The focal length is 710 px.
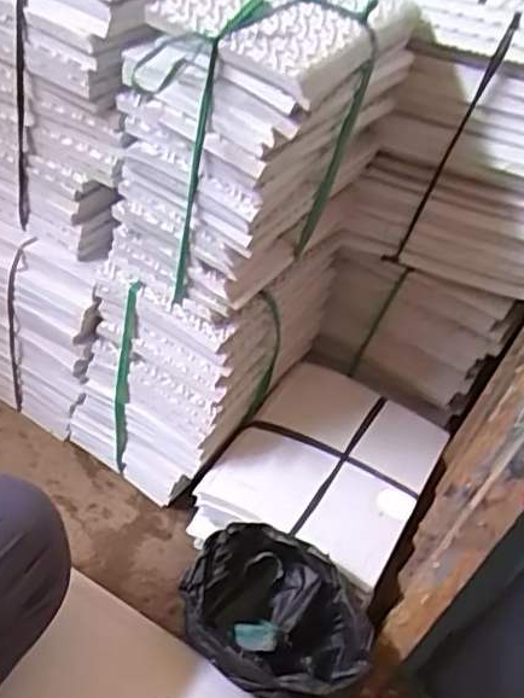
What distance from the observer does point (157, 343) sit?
28.00 inches

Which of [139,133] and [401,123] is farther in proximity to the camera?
[401,123]

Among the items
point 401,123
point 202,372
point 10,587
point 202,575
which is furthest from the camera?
point 401,123

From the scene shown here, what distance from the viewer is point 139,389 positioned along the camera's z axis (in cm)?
73.7

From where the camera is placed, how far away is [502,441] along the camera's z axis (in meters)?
0.650

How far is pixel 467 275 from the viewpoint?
863 mm

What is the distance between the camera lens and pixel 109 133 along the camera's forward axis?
2.160 feet

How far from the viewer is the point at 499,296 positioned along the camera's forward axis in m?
0.856

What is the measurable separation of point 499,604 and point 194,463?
318mm

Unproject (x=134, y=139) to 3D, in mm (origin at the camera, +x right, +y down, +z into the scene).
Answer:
(-112, -172, 645)

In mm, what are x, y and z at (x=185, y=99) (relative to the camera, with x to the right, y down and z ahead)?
(-63, -186, 598)

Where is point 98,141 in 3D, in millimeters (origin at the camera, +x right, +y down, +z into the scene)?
(-148, -178, 669)

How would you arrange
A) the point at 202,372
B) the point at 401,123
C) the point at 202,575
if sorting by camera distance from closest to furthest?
the point at 202,575 < the point at 202,372 < the point at 401,123

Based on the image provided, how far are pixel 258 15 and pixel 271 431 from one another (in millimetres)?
403

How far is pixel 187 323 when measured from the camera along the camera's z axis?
694 mm

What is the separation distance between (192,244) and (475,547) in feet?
1.151

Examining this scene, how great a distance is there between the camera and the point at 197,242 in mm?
656

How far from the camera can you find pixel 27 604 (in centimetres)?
50.9

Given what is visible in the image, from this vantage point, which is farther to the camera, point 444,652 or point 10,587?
point 444,652

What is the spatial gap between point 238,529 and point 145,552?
0.465ft

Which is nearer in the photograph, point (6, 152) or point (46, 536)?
point (46, 536)

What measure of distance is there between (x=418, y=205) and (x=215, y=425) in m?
0.338

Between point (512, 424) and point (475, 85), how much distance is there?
336 mm
